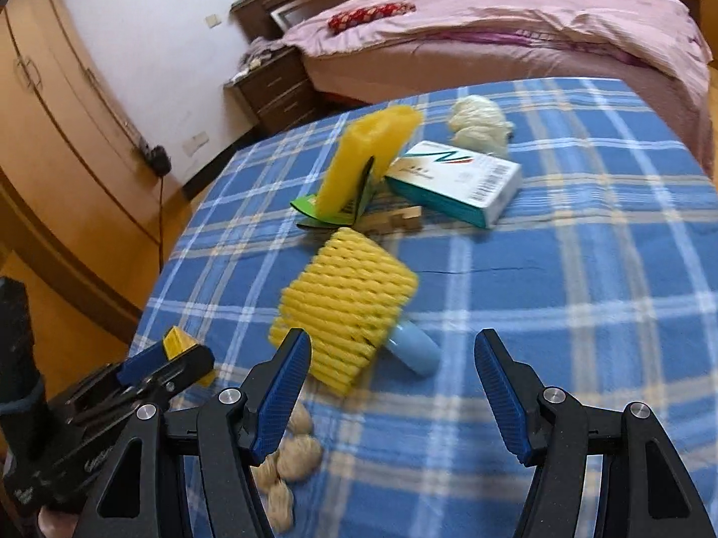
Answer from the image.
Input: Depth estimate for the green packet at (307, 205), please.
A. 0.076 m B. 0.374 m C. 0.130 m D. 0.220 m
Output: D. 0.220 m
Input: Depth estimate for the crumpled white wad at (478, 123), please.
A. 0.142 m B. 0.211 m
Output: B. 0.211 m
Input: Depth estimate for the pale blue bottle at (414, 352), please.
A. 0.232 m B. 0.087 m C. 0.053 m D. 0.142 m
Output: D. 0.142 m
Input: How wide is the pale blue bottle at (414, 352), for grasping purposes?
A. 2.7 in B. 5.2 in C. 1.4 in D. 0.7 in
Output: D. 0.7 in
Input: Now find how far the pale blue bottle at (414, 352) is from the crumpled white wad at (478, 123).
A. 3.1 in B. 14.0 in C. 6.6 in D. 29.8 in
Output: C. 6.6 in
